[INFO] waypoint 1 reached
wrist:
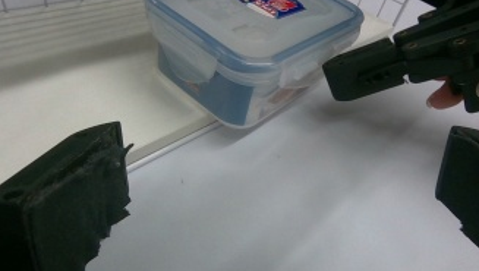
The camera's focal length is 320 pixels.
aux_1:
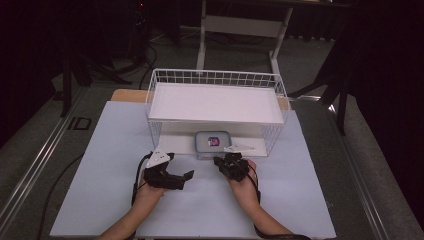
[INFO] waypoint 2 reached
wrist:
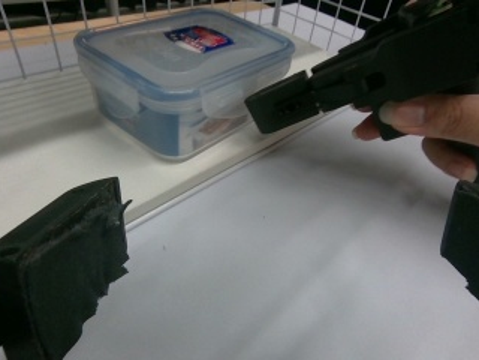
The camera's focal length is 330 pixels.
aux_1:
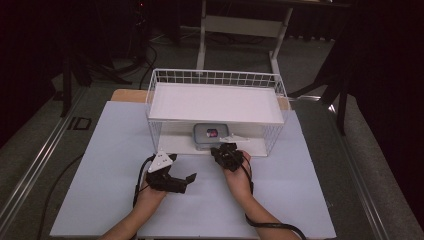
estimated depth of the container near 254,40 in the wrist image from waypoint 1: 0.161 meters.
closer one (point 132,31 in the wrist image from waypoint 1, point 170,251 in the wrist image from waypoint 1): Point 170,251 in the wrist image from waypoint 1.
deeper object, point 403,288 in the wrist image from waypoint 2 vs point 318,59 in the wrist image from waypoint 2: Point 318,59 in the wrist image from waypoint 2.
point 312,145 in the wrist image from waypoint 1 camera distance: 0.207 meters.
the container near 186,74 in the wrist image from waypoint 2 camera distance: 0.182 meters.
